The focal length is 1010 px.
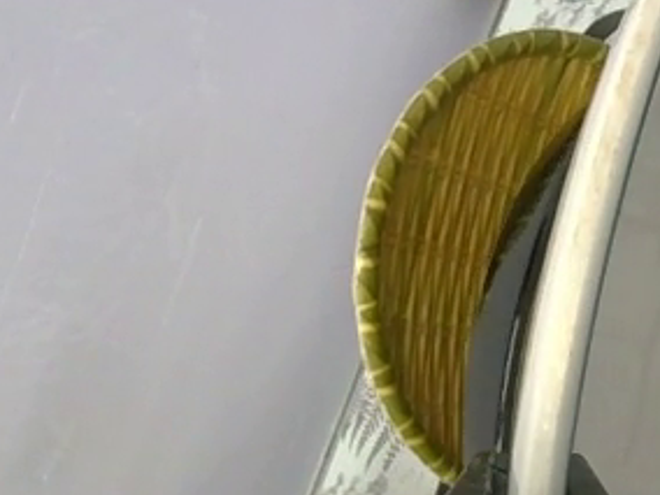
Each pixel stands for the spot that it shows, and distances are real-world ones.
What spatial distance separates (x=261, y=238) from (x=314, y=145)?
80 millimetres

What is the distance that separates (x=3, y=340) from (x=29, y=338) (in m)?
0.015

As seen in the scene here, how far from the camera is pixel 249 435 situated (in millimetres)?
776

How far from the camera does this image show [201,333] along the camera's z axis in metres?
0.753

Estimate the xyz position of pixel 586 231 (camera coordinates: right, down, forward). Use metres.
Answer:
(0.028, -0.002, 0.108)

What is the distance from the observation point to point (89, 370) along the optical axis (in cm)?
72.4

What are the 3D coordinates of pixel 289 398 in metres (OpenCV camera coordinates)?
(-0.029, 0.117, 0.787)

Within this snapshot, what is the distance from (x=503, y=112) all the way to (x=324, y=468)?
409 millimetres

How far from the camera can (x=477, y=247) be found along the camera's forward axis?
0.360 metres

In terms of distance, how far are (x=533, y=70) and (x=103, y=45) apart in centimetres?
41.2

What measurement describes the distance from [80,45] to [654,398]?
0.581 m

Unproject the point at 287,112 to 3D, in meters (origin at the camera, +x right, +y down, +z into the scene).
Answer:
(-0.027, -0.096, 0.766)

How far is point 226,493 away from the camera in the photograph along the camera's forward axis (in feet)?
2.532

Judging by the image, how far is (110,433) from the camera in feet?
2.405

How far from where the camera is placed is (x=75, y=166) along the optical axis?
709 mm

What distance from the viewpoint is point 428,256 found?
34.6 cm

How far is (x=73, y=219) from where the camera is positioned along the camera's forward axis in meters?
0.711

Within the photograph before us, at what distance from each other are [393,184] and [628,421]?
16.4 centimetres
